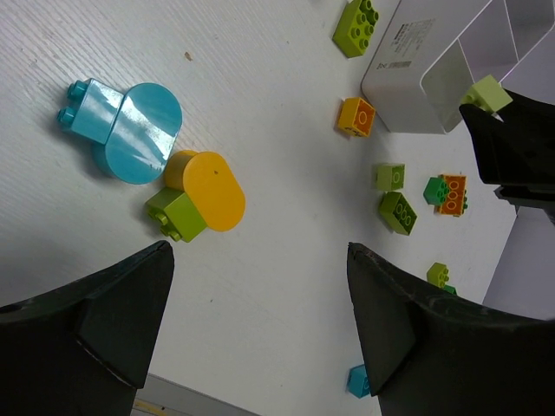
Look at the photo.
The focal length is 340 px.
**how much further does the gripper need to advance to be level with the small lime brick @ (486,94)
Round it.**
Around 19 centimeters forward.

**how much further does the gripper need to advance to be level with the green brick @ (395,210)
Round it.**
Around 19 centimeters forward.

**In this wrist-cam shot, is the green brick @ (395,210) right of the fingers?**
yes

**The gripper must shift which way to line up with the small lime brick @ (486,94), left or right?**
That's right.

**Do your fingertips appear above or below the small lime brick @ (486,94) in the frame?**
In the frame, the fingertips are below the small lime brick @ (486,94).

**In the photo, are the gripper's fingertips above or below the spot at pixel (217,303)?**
The gripper's fingertips appear above the spot at pixel (217,303) in the photo.

